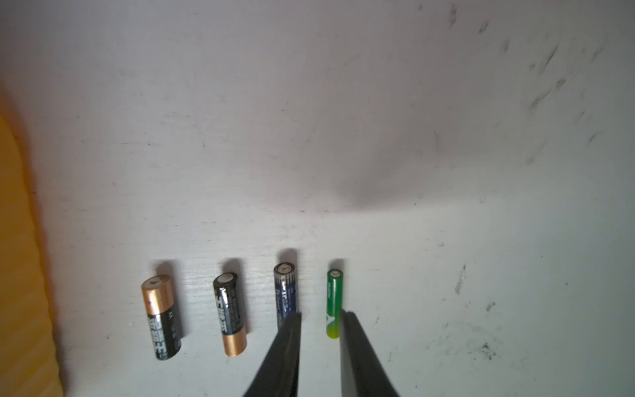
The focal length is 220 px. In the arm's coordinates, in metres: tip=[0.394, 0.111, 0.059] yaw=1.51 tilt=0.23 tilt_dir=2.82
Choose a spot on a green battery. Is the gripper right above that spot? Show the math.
Green battery: at (333, 302)
Where the gripper would land: (313, 263)
Error right in the image ≈ 0.012 m
Error up in the image ≈ -0.021 m
Image right, in the arm's axes = (cos(yaw), sin(yaw)) = (cos(1.51), sin(1.51)) = (0.061, 0.998)
Image up, in the arm's axes = (-sin(yaw), cos(yaw)) = (-0.998, 0.061)
Move = error right × image right + error up × image up = 0.012 × (0.061, 0.998) + (-0.021) × (-0.998, 0.061) = (0.022, 0.011) m
Goal = tip + move = (0.394, 0.111) + (0.022, 0.011) = (0.416, 0.122) m
Length of the move = √(0.022² + 0.011²) = 0.025 m
Lined up (within 0.02 m)? 0.025 ≥ 0.02, so no
